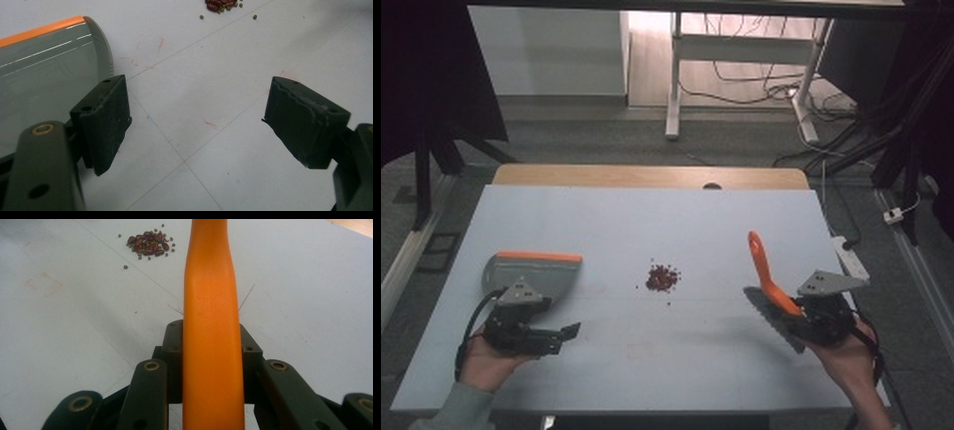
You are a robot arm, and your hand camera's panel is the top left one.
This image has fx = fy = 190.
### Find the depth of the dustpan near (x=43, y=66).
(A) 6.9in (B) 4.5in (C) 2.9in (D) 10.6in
(A) 6.9in

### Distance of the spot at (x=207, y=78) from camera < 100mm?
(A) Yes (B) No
(B) No

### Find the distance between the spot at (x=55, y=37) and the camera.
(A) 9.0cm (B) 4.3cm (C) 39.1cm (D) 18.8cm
(D) 18.8cm

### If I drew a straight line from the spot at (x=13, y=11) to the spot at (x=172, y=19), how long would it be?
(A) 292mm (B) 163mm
(B) 163mm

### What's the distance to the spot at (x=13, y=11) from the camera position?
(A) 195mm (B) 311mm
(A) 195mm

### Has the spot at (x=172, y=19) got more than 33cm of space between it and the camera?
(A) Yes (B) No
(B) No

